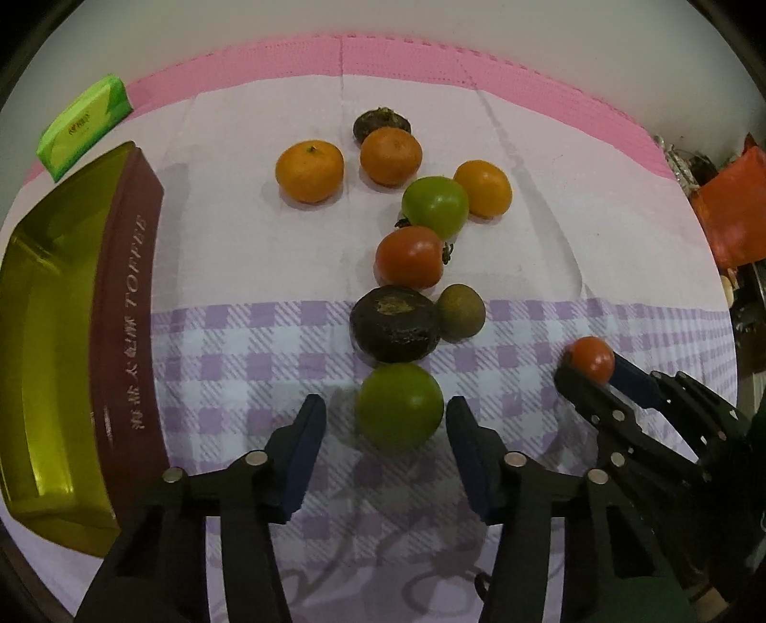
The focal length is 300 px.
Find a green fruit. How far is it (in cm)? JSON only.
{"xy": [400, 401], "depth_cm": 10.5}
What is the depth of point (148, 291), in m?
0.129
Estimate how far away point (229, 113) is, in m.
0.182
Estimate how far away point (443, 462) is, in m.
0.130
